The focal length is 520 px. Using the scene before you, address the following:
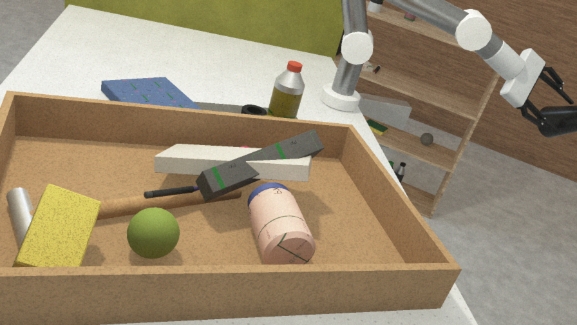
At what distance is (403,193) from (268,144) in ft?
0.902

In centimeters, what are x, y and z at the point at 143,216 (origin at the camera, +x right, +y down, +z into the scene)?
(-17.9, 6.7, 63.9)

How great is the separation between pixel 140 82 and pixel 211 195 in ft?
1.408

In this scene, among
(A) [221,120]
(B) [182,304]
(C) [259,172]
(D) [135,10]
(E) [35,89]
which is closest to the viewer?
(B) [182,304]

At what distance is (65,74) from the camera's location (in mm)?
1056

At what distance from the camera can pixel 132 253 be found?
2.187 ft

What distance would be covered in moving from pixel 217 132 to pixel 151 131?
0.377 ft

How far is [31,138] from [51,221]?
0.301 meters

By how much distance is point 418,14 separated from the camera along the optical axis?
112.7 centimetres

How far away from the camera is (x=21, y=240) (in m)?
0.612

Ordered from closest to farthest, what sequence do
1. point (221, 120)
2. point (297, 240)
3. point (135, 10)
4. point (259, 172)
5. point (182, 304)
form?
1. point (182, 304)
2. point (297, 240)
3. point (259, 172)
4. point (221, 120)
5. point (135, 10)

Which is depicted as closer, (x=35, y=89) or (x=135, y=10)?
(x=35, y=89)

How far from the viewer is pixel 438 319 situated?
27.88 inches

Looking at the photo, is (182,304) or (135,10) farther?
(135,10)

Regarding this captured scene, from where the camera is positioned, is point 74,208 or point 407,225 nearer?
point 74,208

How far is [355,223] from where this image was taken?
0.851 meters

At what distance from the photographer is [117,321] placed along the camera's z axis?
1.873ft

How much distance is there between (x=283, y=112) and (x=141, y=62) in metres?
0.383

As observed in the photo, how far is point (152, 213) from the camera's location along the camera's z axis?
64.3cm

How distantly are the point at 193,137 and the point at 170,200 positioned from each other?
194 millimetres

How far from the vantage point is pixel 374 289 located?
664mm

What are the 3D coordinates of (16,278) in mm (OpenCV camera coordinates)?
(-265, 113, 503)

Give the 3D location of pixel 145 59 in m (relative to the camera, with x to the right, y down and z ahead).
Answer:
(-0.340, -0.246, 1.226)
